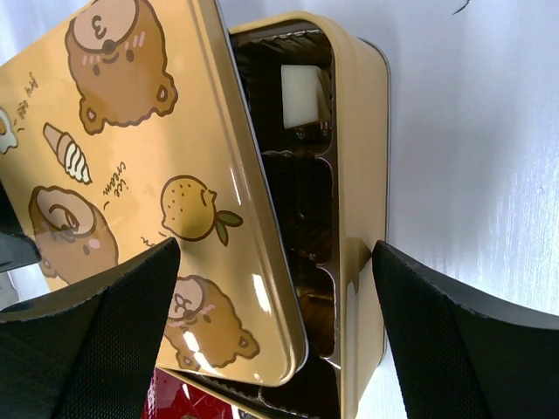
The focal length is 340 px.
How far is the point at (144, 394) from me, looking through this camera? 11.3cm.
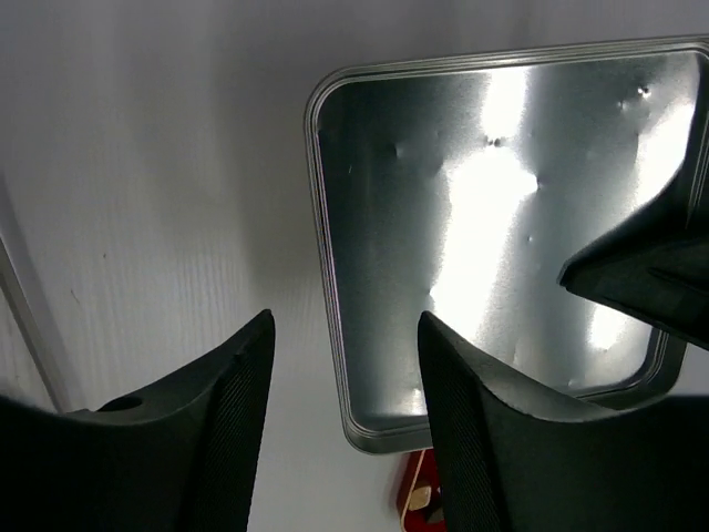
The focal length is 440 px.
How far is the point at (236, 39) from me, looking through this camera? 26.0cm.
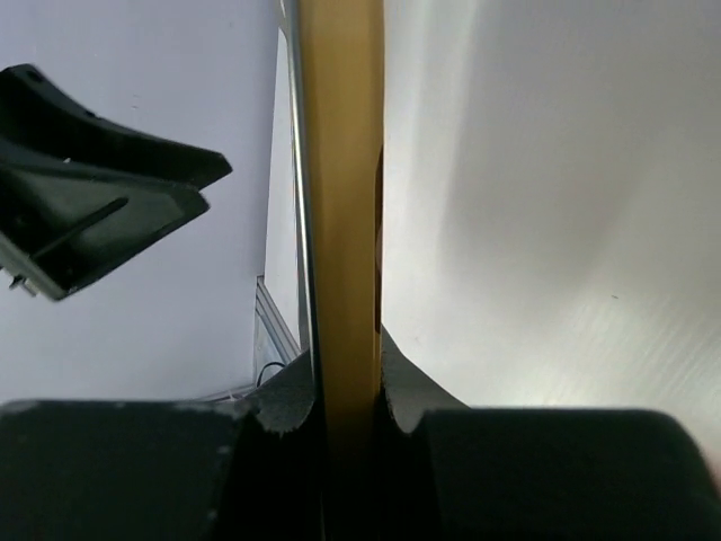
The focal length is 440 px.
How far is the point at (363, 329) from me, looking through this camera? 7.6cm.
